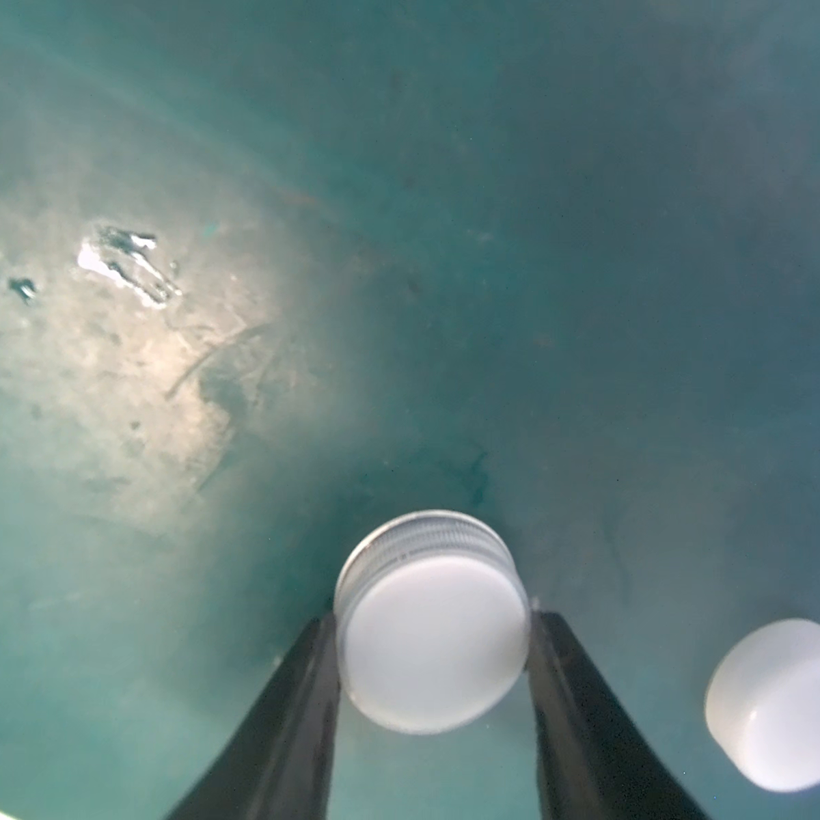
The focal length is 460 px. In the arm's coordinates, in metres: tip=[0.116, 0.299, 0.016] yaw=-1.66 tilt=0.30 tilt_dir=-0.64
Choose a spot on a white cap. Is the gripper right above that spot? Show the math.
White cap: at (432, 659)
Going straight down, the gripper lands at: (421, 646)
Gap right in the image ≈ 0.001 m
Gap up in the image ≈ 0.003 m
Image right, in the arm's axes = (cos(yaw), sin(yaw)) = (cos(-1.66), sin(-1.66)) = (-0.089, -0.996)
Image up, in the arm's axes = (-sin(yaw), cos(yaw)) = (0.996, -0.089)
Move = gap right × image right + gap up × image up = 0.001 × (-0.089, -0.996) + 0.003 × (0.996, -0.089) = (0.003, -0.001) m
New position = tip + move = (0.116, 0.299) + (0.003, -0.001) = (0.119, 0.298) m
Distance to move = √(0.003² + (-0.001)²) = 0.003 m
Lined up (within 0.02 m)? 0.003 < 0.02, so yes
